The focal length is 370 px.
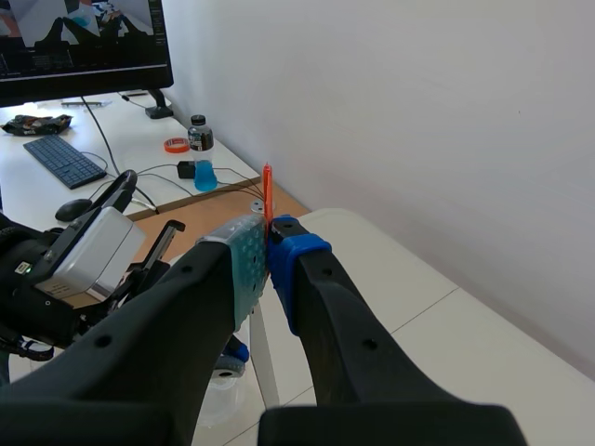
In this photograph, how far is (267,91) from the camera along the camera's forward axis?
3.482 ft

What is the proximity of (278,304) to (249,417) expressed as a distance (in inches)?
6.29

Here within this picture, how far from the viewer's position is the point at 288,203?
3.634 feet

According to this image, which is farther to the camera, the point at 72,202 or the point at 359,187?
the point at 72,202

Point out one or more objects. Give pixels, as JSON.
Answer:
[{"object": "thin orange handle", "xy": [268, 190]}]

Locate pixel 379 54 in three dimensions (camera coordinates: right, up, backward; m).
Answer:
(0.152, 0.327, -0.708)

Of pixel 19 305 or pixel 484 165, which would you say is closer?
pixel 19 305

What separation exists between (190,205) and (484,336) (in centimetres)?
84.1

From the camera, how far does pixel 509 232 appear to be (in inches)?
24.23

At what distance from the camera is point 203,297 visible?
8.7cm

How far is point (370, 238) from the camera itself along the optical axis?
644 millimetres

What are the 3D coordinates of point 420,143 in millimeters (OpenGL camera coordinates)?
(228, 150, -699)

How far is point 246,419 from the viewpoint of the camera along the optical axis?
0.383 meters

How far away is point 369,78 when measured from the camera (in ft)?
2.450

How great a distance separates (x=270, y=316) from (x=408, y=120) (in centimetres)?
46.0

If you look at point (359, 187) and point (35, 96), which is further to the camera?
point (35, 96)

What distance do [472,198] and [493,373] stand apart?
31.5cm

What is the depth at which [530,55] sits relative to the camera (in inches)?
19.93
